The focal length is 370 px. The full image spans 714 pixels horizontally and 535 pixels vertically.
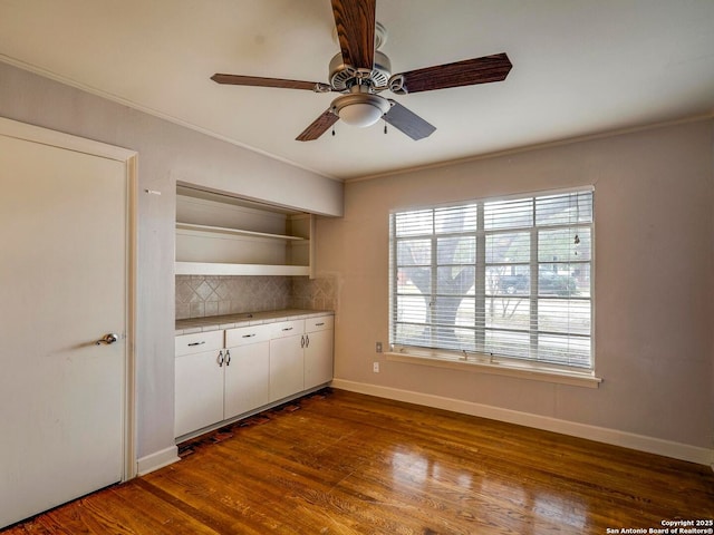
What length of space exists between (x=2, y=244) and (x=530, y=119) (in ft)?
11.3

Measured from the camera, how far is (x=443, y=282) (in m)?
3.87

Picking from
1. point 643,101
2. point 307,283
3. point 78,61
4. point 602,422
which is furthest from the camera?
point 307,283

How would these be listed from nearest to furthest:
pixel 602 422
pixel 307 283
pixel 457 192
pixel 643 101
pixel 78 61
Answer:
pixel 78 61, pixel 643 101, pixel 602 422, pixel 457 192, pixel 307 283

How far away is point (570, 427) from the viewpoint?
3.18 meters

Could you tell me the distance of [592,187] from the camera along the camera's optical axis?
3133mm

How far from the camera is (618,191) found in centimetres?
302

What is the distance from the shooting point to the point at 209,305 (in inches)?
156

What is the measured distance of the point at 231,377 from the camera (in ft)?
11.0

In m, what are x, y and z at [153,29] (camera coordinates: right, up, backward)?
(-0.98, 1.14, -1.78)

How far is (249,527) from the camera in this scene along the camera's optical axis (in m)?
2.01

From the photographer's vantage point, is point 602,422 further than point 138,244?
Yes

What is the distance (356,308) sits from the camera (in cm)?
440

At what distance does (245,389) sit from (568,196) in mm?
3389

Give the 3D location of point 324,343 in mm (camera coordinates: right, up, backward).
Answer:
(-392, -910, -4430)

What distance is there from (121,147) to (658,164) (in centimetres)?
392

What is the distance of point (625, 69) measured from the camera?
2.09 m

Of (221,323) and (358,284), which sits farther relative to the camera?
(358,284)

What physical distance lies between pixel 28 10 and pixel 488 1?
2.02m

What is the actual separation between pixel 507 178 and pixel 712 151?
4.65 feet

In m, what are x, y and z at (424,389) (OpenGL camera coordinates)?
(0.71, -1.29, -3.93)

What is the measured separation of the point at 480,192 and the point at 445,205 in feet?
1.22
